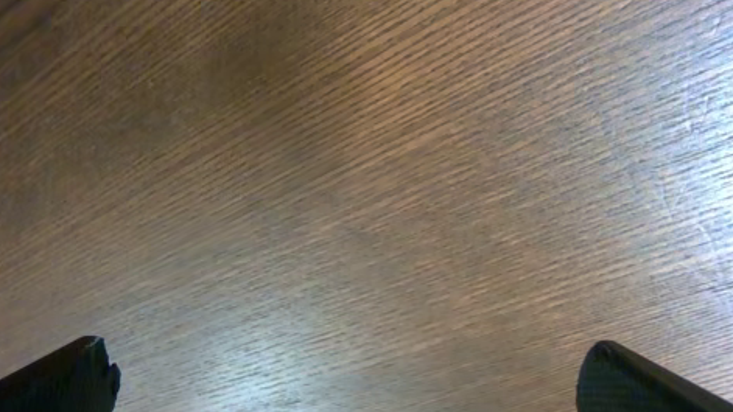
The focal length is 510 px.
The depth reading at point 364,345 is twenty-one centimetres.
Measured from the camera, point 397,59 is sixteen centimetres away.
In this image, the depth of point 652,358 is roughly nineteen centimetres.
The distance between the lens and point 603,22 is fifteen centimetres.
